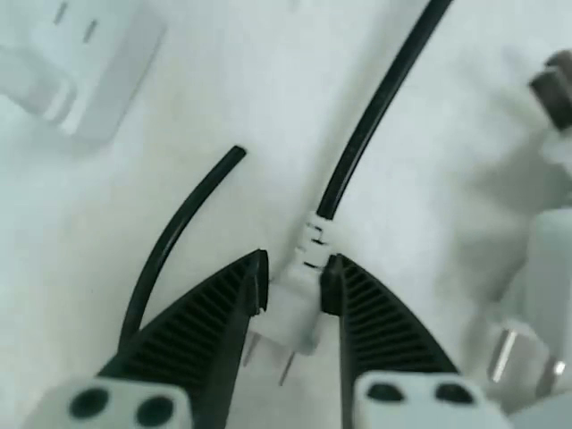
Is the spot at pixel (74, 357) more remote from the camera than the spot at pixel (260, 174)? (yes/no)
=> Yes
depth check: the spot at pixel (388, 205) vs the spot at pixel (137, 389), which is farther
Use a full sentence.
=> Of the spot at pixel (388, 205) and the spot at pixel (137, 389), the one sitting further away is the spot at pixel (388, 205).
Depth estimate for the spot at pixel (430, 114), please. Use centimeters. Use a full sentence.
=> The distance from the camera to the spot at pixel (430, 114) is 11.5 cm.
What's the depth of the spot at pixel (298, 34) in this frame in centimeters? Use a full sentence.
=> Seen from the camera, the spot at pixel (298, 34) lies at a depth of 12.2 cm.
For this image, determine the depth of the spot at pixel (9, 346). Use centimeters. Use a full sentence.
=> The depth at the spot at pixel (9, 346) is 15.8 cm.
